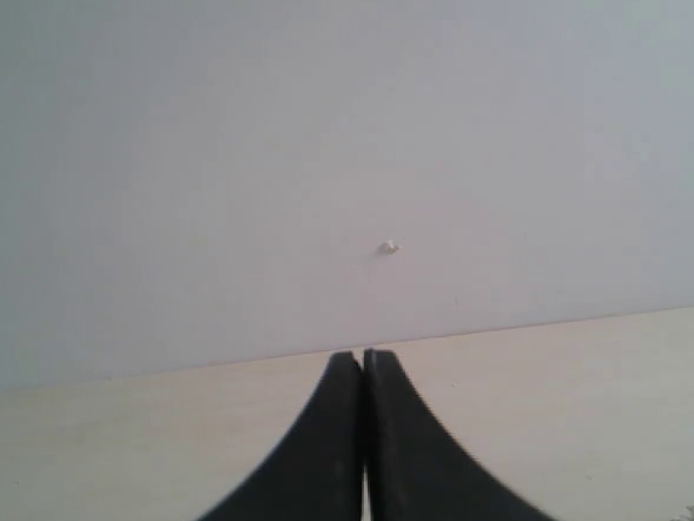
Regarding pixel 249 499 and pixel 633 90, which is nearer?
pixel 249 499

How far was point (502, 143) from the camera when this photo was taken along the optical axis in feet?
2.088

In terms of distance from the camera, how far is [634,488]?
456 millimetres

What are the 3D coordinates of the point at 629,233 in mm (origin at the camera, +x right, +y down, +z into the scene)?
(345, -33, 708)

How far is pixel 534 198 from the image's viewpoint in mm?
670

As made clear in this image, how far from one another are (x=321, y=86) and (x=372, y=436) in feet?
1.746

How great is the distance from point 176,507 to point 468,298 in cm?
40.0

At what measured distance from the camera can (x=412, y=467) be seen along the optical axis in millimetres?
76

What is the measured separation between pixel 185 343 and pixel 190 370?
0.040 meters

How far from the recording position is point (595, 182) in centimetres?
67.1

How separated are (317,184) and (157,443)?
302 millimetres

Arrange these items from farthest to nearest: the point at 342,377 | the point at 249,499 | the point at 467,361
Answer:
1. the point at 467,361
2. the point at 342,377
3. the point at 249,499

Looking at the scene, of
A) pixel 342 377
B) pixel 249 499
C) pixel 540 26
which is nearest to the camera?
pixel 249 499

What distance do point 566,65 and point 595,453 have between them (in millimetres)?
387

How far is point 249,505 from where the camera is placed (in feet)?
0.224

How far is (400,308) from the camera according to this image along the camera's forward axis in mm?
706

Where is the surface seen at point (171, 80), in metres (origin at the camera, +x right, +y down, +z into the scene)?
(-0.170, -0.174, 0.562)

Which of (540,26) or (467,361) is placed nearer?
(540,26)

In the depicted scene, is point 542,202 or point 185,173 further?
point 542,202

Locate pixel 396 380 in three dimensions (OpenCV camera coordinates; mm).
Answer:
(9, 21, 102)

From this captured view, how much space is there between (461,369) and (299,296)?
20.2cm

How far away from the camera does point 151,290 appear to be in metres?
0.652

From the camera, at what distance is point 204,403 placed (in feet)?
2.065
